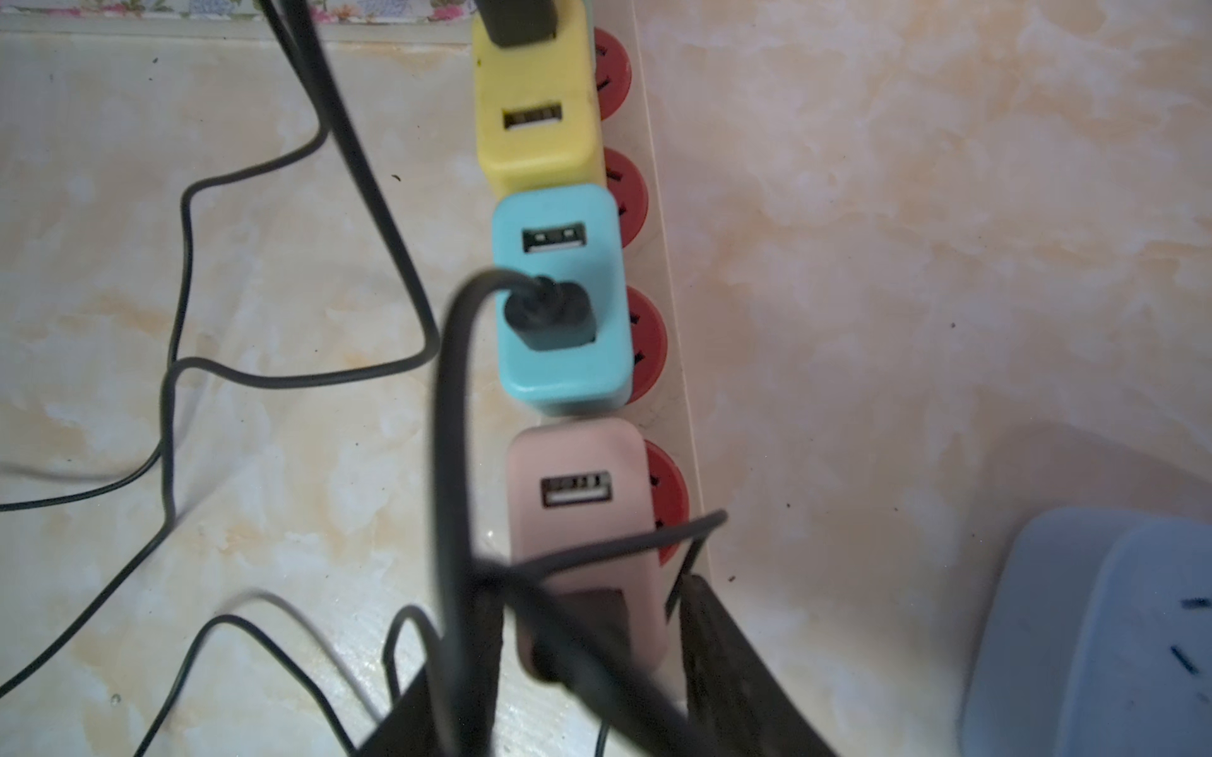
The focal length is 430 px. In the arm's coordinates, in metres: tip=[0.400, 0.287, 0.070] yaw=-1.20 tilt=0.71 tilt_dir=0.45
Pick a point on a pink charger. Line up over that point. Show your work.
Pink charger: pixel (578, 524)
Going straight down, the gripper lands at: (603, 560)
Gap right in the image ≈ -0.001 m
Gap up in the image ≈ 0.019 m
Image right, in the arm's axes = (cos(yaw), sin(yaw)) = (cos(-1.20), sin(-1.20)) = (0.362, -0.932)
Image up, in the arm's axes = (-sin(yaw), cos(yaw)) = (0.932, 0.362)
Move = gap right * image right + gap up * image up = -0.001 * (0.362, -0.932) + 0.019 * (0.932, 0.362) = (0.017, 0.008) m
Target = tip + move = (0.400, 0.287) + (0.017, 0.008) = (0.417, 0.295) m
Length of the move = sqrt(0.017^2 + 0.008^2) = 0.019 m
Already lined up (within 0.02 m)? 0.019 < 0.02, so yes
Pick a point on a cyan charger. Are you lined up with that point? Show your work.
Cyan charger: pixel (563, 374)
Going straight down, the gripper lands at: (603, 560)
Gap right in the image ≈ -0.005 m
Gap up in the image ≈ 0.044 m
Image right, in the arm's axes = (cos(yaw), sin(yaw)) = (cos(-1.20), sin(-1.20)) = (0.362, -0.932)
Image up, in the arm's axes = (-sin(yaw), cos(yaw)) = (0.932, 0.362)
Move = gap right * image right + gap up * image up = -0.005 * (0.362, -0.932) + 0.044 * (0.932, 0.362) = (0.039, 0.021) m
Target = tip + move = (0.400, 0.287) + (0.039, 0.021) = (0.439, 0.308) m
Length of the move = sqrt(0.039^2 + 0.021^2) = 0.044 m
Lined up (within 0.02 m)? 0.044 >= 0.02, so no
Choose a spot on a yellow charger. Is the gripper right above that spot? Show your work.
Yellow charger: pixel (538, 151)
Going straight down, the gripper lands at: (603, 560)
Gap right in the image ≈ -0.010 m
Gap up in the image ≈ 0.088 m
Image right, in the arm's axes = (cos(yaw), sin(yaw)) = (cos(-1.20), sin(-1.20)) = (0.362, -0.932)
Image up, in the arm's axes = (-sin(yaw), cos(yaw)) = (0.932, 0.362)
Move = gap right * image right + gap up * image up = -0.010 * (0.362, -0.932) + 0.088 * (0.932, 0.362) = (0.078, 0.041) m
Target = tip + move = (0.400, 0.287) + (0.078, 0.041) = (0.478, 0.328) m
Length of the move = sqrt(0.078^2 + 0.041^2) = 0.088 m
Lined up (within 0.02 m)? 0.088 >= 0.02, so no
